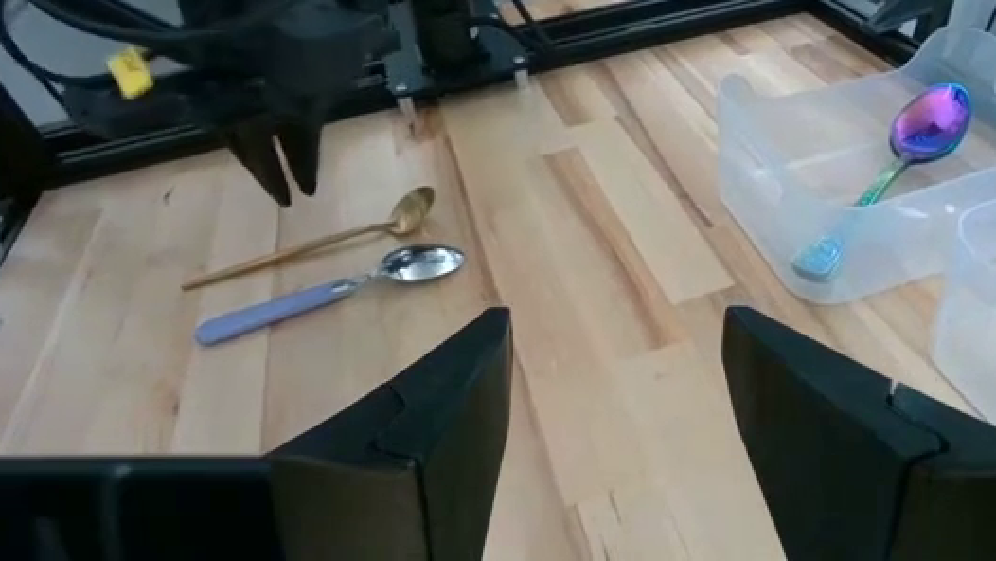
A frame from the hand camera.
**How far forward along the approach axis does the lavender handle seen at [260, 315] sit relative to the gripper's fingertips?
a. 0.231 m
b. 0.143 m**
a

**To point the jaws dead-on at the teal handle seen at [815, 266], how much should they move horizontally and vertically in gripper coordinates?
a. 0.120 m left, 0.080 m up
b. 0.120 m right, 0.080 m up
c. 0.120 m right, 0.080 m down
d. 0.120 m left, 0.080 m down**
c

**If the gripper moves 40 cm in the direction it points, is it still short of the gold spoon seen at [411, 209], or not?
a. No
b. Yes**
a

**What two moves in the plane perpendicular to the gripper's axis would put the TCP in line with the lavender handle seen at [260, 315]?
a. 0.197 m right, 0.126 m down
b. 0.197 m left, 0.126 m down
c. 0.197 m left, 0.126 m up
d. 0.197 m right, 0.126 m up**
b

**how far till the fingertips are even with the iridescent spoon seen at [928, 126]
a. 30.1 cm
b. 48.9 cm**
a

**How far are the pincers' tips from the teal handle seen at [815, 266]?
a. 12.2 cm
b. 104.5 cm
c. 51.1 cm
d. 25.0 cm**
d

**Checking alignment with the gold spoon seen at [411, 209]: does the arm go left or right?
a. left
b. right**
a

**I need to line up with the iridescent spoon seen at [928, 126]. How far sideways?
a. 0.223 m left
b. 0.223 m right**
b

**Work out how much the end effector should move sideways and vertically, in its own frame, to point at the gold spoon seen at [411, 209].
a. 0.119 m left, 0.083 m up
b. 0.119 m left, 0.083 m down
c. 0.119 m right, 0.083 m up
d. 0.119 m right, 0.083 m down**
b

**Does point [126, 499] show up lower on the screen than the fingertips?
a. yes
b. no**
a

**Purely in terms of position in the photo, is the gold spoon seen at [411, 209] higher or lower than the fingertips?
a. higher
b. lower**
a

